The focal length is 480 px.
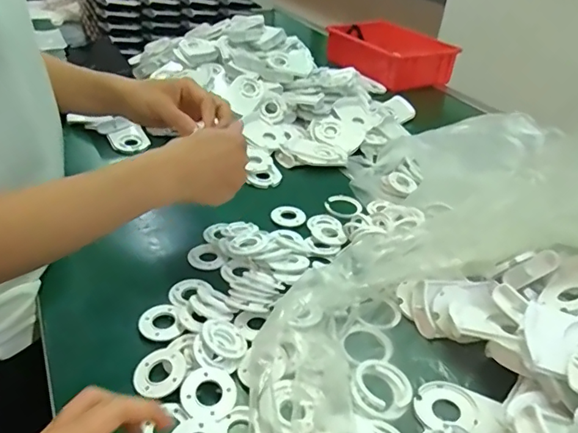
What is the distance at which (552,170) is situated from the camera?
0.452m

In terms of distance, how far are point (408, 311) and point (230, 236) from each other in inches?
8.57

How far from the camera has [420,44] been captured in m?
1.184

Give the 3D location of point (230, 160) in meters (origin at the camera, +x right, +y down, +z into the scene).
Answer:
(-0.058, -0.056, 0.481)

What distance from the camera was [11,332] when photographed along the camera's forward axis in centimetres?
44.9

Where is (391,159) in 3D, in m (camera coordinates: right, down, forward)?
(0.149, -0.083, 0.705)

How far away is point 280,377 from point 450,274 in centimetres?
21.1

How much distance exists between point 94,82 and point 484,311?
48.7cm

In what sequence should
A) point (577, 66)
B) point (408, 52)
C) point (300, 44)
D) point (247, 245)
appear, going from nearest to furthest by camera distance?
point (247, 245) → point (300, 44) → point (408, 52) → point (577, 66)

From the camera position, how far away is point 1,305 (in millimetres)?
438

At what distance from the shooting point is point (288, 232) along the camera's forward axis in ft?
1.987

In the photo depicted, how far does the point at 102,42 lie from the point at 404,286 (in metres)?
0.866

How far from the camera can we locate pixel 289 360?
42.6cm

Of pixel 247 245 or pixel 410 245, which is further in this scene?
pixel 247 245

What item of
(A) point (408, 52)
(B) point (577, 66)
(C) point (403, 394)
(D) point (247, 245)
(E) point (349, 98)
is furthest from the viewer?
(B) point (577, 66)

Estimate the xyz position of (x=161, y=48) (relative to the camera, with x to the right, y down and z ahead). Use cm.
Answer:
(-27.6, -36.4, 104.7)

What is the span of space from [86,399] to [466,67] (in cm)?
174.6

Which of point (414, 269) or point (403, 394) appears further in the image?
point (414, 269)

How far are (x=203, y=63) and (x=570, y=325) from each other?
0.748 metres

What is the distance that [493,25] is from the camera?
1.646 metres

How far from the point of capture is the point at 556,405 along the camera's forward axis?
1.220 ft

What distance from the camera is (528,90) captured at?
66.07 inches

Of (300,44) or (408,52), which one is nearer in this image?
(300,44)
